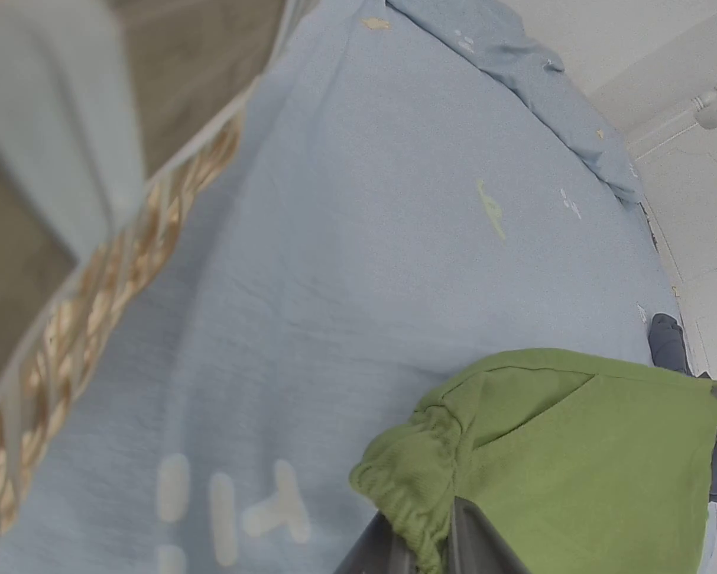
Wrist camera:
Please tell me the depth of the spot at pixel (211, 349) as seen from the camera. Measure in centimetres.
9.1 centimeters

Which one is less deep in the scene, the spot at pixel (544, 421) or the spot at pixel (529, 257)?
The spot at pixel (544, 421)

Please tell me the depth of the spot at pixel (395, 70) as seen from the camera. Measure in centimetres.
23.8 centimeters

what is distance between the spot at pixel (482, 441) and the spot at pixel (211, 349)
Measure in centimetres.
11.0 centimeters

